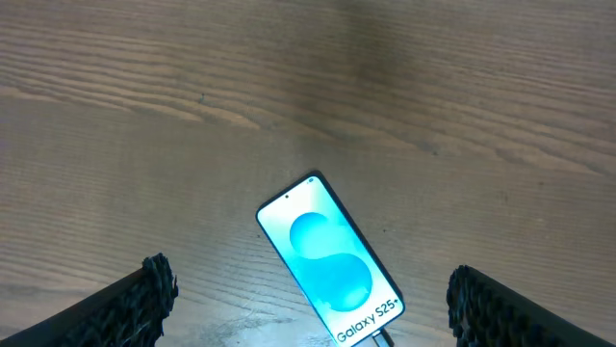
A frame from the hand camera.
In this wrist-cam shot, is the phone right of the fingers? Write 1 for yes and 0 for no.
1

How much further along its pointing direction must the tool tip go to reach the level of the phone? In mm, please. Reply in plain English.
Approx. 152 mm.

